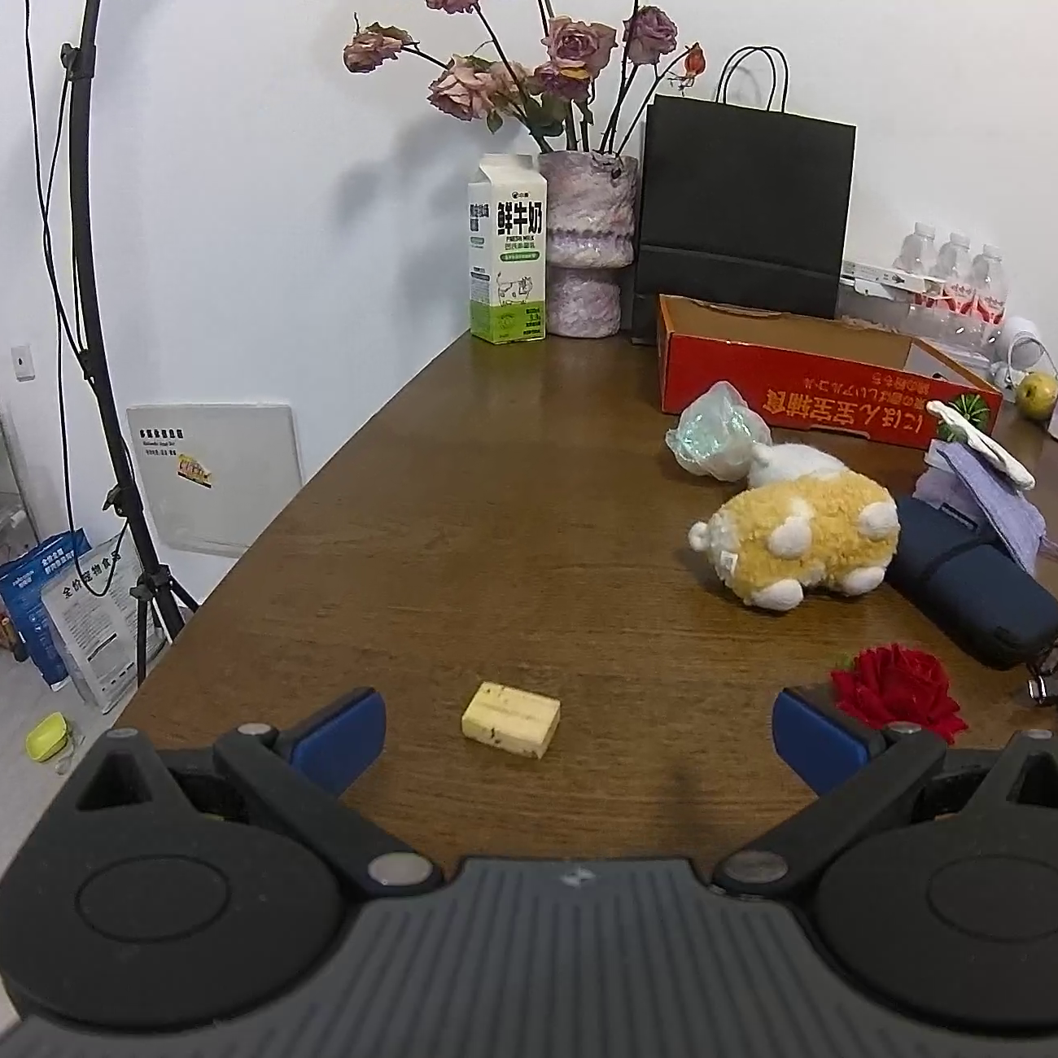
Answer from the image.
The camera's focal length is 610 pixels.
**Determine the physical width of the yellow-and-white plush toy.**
I'd put it at 5.8 cm.

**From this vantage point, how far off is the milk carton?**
Somewhere near 60.7 cm.

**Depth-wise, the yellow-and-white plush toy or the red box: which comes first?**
The yellow-and-white plush toy, it seems.

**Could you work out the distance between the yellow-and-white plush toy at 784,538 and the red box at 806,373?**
About 27.4 cm, straight-line.

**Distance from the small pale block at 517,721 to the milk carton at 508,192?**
61.2 cm or so.

